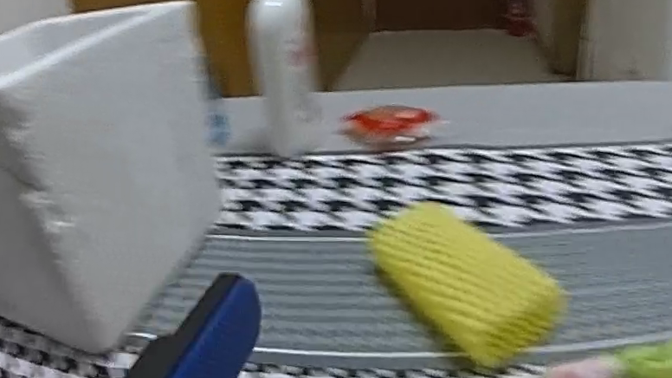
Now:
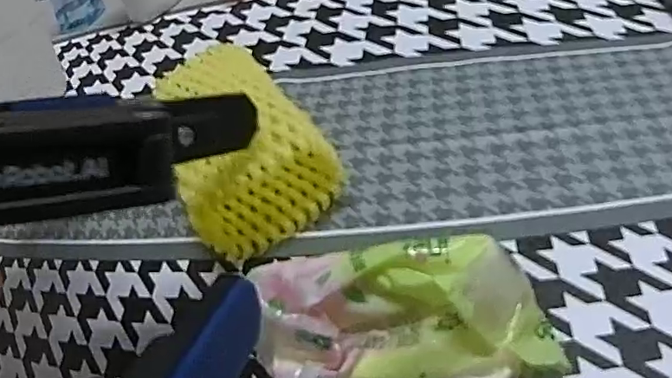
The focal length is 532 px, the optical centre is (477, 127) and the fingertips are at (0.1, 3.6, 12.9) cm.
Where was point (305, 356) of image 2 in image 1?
out of view
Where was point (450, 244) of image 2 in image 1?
[670, 347]
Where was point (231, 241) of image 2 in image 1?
[487, 354]
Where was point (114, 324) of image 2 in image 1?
out of view
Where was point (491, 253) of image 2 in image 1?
out of view
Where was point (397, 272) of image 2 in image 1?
[650, 363]
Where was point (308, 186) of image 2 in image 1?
[543, 317]
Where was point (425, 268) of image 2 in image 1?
[664, 359]
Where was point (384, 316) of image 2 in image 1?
out of view
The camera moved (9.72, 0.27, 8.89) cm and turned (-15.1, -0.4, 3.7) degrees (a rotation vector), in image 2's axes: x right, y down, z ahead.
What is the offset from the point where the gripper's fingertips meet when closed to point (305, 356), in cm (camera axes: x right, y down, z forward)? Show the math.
Same point in image 1: out of view, so can't triangulate
Estimated depth ≈ 12.6 cm
Right of the camera ≈ -4.5 cm
Down from the camera ≈ 6.1 cm
Offset = (right, down, depth) − fingertips = (-4.5, 6.1, 12.6) − (0.1, 3.6, 12.9) = (-4.6, 2.5, -0.3) cm
Between the fingers? no
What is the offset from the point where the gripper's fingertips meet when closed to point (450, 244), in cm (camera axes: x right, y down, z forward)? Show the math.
Same point in image 1: (670, 347)
Lens distortion: too large to triangulate
Estimated depth ≈ 13.1 cm
Right of the camera = (x − centre x) × depth / focal length = (450 − 477) × 13.1 / 532 = -0.7 cm
Down from the camera = (y − centre y) × depth / focal length = (244 − 127) × 13.1 / 532 = 2.9 cm
Offset = (right, down, depth) − fingertips = (-0.7, 2.9, 13.1) − (0.1, 3.6, 12.9) = (-0.8, -0.7, 0.2) cm
Between the fingers? yes
